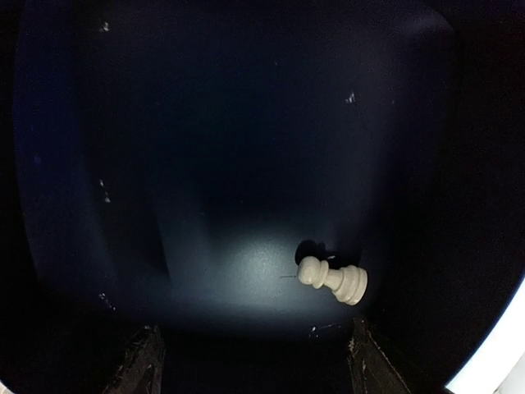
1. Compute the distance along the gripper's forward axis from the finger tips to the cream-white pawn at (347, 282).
19 millimeters
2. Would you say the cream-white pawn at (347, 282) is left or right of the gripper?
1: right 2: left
1
